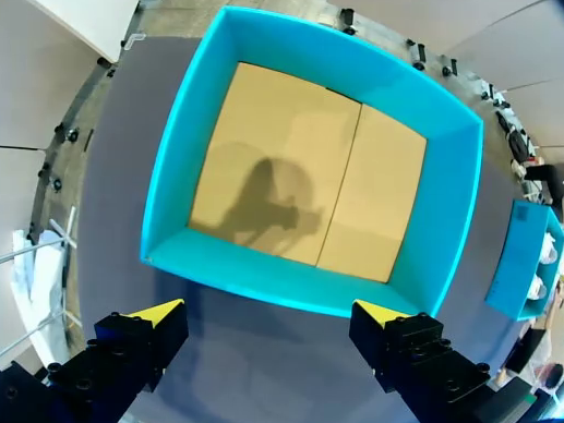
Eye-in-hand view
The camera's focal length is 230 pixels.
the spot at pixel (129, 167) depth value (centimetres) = 32
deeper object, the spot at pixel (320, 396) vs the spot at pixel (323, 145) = spot at pixel (320, 396)
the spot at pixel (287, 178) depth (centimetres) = 34
